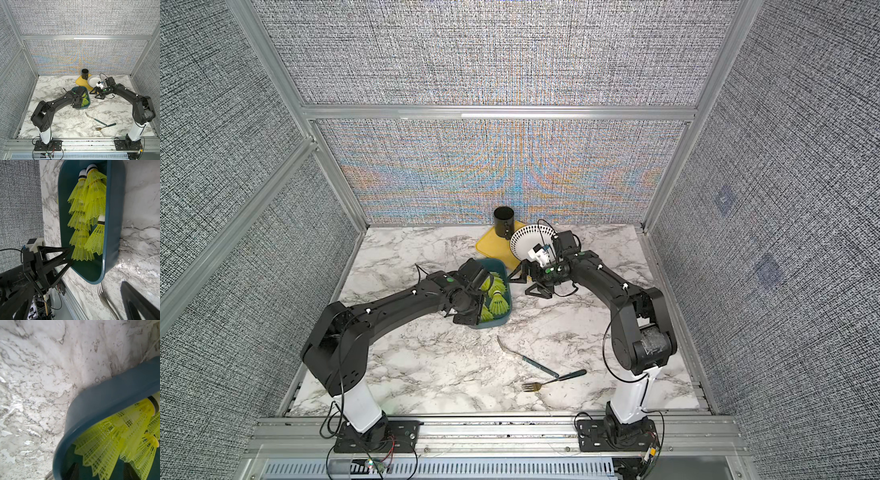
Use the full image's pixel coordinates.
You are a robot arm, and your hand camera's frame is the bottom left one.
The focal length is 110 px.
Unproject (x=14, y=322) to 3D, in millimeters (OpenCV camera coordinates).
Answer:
(-48, -54, 95)

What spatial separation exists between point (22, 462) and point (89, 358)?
0.15m

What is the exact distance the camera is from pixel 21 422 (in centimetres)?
13.3

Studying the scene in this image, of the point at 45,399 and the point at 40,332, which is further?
the point at 45,399

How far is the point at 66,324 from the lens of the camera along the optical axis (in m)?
0.10

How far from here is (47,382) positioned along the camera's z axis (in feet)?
0.38

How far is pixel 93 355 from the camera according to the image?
0.11 metres

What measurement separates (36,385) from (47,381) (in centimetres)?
1.2

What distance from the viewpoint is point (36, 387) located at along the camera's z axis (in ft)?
0.39

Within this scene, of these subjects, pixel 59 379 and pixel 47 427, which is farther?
pixel 47 427

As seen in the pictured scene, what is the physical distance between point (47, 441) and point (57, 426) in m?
0.03

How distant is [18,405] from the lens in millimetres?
124

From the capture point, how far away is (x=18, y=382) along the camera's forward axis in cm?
11.4

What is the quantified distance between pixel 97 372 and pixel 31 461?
0.478ft

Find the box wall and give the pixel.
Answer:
[125,388]

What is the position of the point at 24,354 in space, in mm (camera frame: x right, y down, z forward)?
(-46, -36, 104)

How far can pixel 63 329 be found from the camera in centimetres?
9.9
